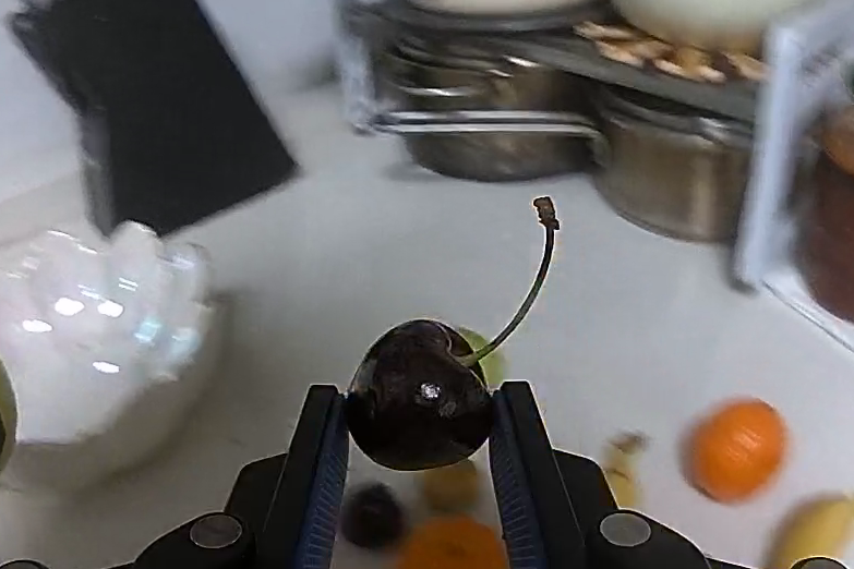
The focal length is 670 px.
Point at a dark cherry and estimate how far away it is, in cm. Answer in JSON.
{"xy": [421, 399], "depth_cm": 11.0}
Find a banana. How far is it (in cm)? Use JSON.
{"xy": [821, 527], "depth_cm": 21.3}
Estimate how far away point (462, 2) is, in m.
0.48
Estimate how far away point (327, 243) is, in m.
0.48
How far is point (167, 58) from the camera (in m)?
0.45
